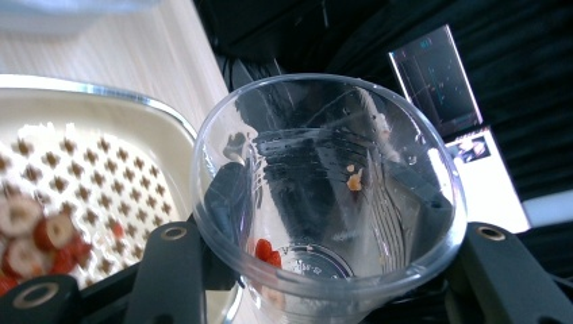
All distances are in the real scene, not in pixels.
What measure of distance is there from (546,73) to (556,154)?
49.5cm

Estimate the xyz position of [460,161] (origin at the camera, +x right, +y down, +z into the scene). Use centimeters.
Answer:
(98.4, -0.2, 165.1)

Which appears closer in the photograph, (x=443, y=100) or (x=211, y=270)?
(x=211, y=270)

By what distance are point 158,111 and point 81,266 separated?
9.1 cm

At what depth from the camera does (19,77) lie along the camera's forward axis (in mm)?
117

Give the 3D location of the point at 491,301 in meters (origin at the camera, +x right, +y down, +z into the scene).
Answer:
(0.038, 0.026, 0.054)

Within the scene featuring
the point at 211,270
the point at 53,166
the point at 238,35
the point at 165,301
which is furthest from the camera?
the point at 238,35

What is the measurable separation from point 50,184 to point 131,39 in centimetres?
28.2

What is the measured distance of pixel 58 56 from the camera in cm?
26.6

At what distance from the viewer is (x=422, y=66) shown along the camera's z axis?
175.6 centimetres

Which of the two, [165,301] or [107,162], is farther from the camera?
[107,162]

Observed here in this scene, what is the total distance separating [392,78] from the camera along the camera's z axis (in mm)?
1883

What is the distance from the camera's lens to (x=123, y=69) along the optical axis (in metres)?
0.327

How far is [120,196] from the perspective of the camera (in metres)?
0.163

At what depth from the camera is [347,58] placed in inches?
82.94

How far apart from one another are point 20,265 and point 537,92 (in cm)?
236.5

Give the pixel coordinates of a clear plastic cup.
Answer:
(327, 196)

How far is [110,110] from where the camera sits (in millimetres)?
157
